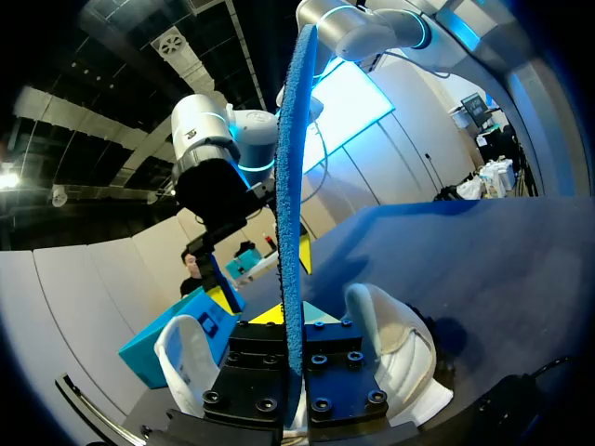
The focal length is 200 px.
Of pixel [456, 257] and pixel [355, 287], the camera is farther from pixel [456, 257].
The distance between the camera and pixel [312, 311] comes out to 0.10 m.
The distance between the lens and pixel [372, 151] is 1.93 m.
The range from the camera to pixel [166, 149] is 3.89 m.
Between pixel [216, 257] and pixel [334, 117], the one that lies farther from the camera is pixel [216, 257].
The vector from pixel [355, 287] to pixel [372, 151] has a length of 2.17 m.
